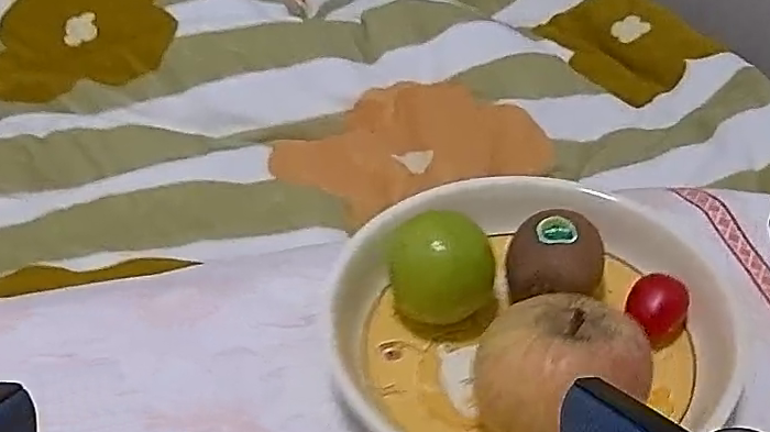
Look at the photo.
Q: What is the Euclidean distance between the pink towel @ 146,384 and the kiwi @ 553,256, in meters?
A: 0.203 m
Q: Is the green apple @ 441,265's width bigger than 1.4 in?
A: Yep
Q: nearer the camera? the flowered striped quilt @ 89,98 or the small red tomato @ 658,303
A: The small red tomato
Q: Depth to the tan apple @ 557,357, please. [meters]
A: 0.290 m
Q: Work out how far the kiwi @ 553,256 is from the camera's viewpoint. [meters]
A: 0.373 m
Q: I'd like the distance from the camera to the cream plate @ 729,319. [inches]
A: 13.6 in
